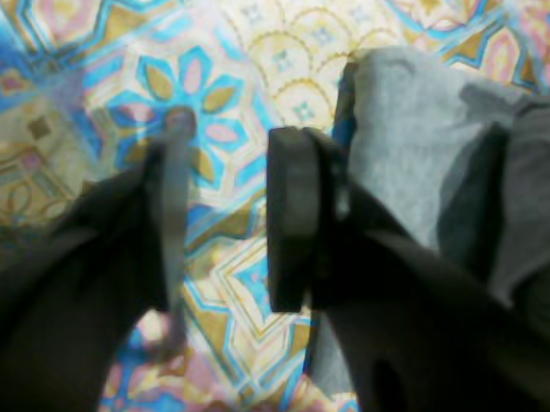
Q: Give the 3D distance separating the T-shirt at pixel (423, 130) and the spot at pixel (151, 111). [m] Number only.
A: 0.145
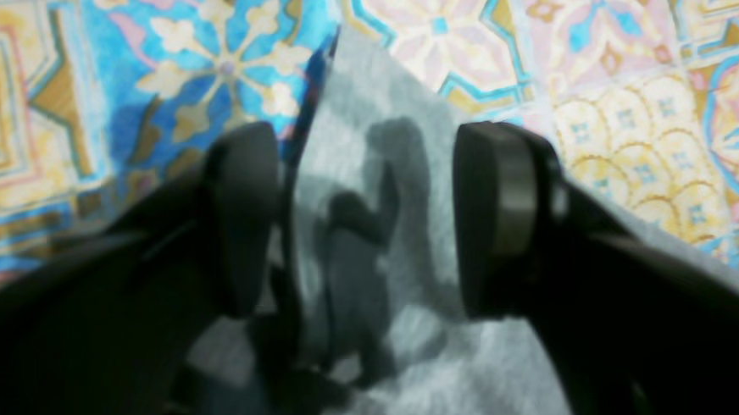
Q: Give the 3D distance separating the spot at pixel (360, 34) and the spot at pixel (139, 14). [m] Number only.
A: 0.081
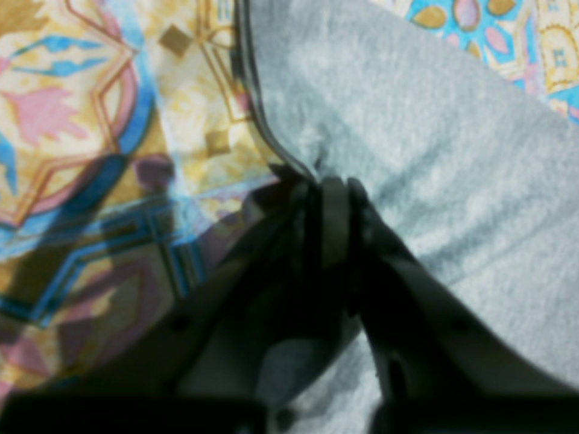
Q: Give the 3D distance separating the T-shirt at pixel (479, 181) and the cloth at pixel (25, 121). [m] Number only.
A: 0.163
